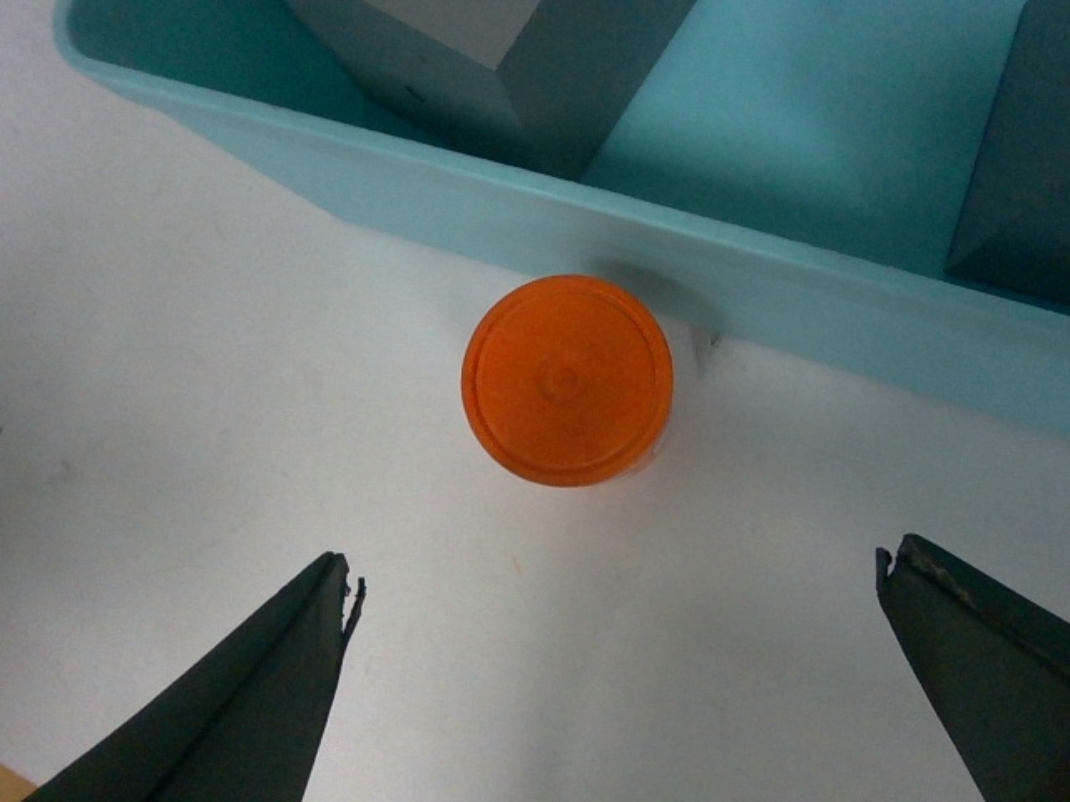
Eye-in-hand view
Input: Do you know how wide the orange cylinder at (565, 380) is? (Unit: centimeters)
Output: About 4.5 cm.
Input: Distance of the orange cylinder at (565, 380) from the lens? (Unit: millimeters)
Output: About 141 mm.
